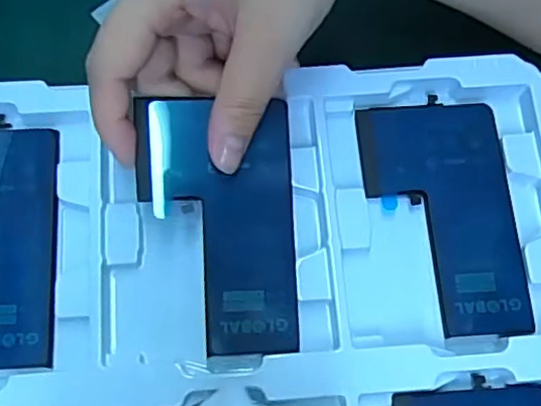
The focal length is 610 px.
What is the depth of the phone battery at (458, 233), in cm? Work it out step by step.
Endpoints: (419, 106), (465, 338)
Physical span: about 10.7 cm
Span in the image = sqrt((465 - 419)^2 + (338 - 106)^2) = 237 px
Depth = focal length * physical span / span in the image = 610 * 10.7 / 237 = 27.5 cm
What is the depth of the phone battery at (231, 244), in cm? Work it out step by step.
Endpoints: (209, 99), (222, 357)
Physical span: about 10.9 cm
Span in the image = sqrt((222 - 209)^2 + (357 - 99)^2) = 258 px
Depth = focal length * physical span / span in the image = 610 * 10.9 / 258 = 25.8 cm
